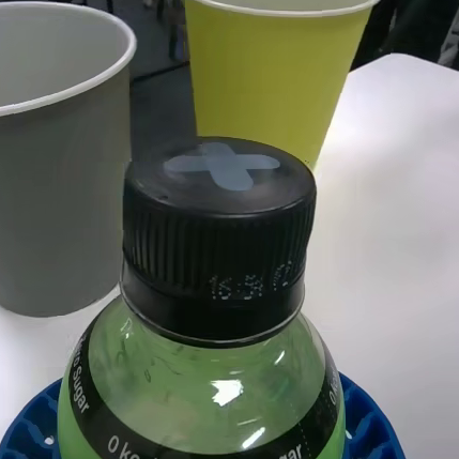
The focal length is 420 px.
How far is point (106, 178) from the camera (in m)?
0.335
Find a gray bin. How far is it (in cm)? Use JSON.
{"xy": [27, 155], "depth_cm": 26.7}
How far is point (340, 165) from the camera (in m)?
0.594
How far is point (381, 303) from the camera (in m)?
0.424
